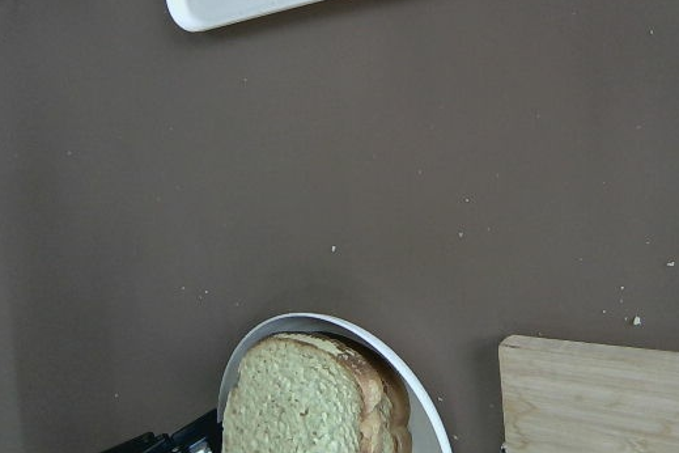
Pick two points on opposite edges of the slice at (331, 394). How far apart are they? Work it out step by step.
Physical size ~ 12.1 cm
Edge pixels: (229, 394), (406, 394)
Size in the image = 406 - 229 = 177 px
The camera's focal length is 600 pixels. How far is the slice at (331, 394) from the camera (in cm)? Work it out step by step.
Depth = focal length * physical size / size in the image = 600 * 12.1 / 177 = 41.0 cm
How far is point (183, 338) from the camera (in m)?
0.513
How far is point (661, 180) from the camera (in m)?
0.313
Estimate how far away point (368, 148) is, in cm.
40.6
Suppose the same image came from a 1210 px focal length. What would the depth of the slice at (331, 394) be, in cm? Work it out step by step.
Depth = focal length * physical size / size in the image = 1210 * 12.1 / 177 = 82.7 cm
